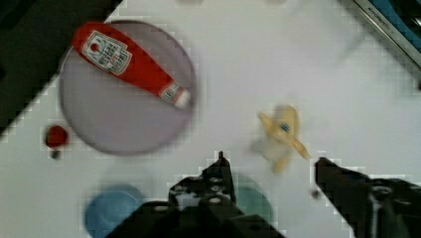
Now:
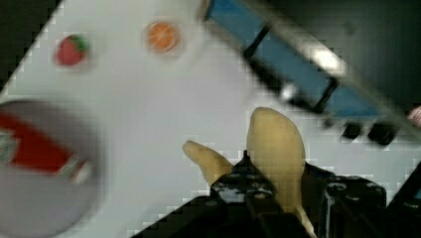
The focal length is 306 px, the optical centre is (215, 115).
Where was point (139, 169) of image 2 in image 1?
[17, 191]
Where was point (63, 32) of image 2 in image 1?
out of view
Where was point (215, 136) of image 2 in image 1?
[98, 170]
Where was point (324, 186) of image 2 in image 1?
on the gripper
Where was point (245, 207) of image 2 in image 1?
on the gripper
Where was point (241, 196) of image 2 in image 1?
on the gripper
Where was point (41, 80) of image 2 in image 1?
out of view
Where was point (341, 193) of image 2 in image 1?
on the gripper
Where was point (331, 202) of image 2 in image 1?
on the gripper
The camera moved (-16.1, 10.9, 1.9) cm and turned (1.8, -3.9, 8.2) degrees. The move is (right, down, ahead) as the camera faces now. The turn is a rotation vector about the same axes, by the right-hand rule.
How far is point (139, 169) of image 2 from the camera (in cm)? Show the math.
In image 1: (17, 191)
Lens distortion: small
Without the rotation = (17, 191) rotated by (-1.8, 3.9, -8.2) degrees = (57, 223)
Shift in x = 57 - 139 = -82 px
Pixels from centre = 57 - 215 = -158 px
Depth = (focal length · move right - pixels from centre · move ahead) / shift = (306 · (-16.1) - (-158) · 1.9) / (-82) = (-4926.6 - (-300.2)) / (-82) = -4626.4 / (-82) = 56.4 cm
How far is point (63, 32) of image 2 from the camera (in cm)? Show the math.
In image 1: out of view, so can't triangulate
Depth by eye ≈ 59.2 cm
